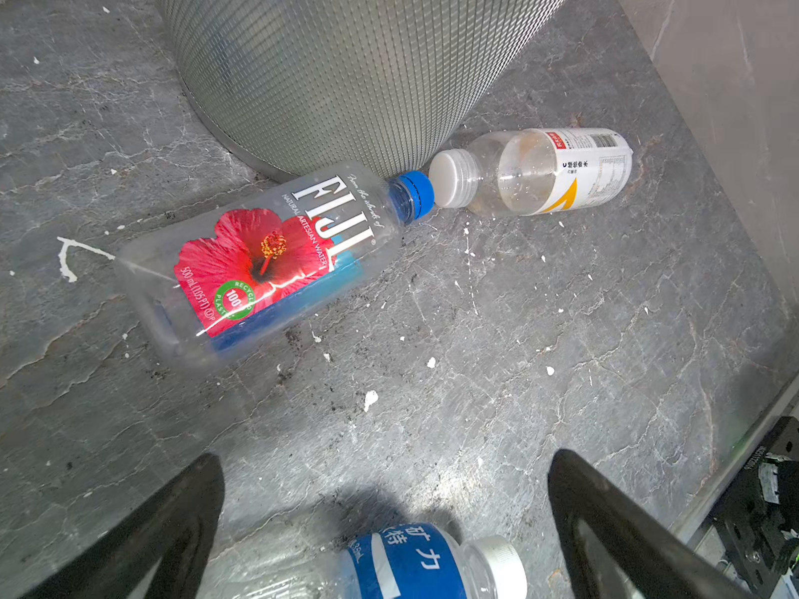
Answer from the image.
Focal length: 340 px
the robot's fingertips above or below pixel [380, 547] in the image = Above.
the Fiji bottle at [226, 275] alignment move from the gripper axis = Left by 6.9 cm and up by 2.7 cm.
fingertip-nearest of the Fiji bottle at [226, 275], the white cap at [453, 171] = The Fiji bottle.
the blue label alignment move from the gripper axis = Right by 0.9 cm and down by 8.8 cm.
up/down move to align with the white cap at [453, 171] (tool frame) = Up by 4.9 cm.
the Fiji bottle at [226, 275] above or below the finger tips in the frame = Above.
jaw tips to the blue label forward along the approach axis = 2.0 cm.
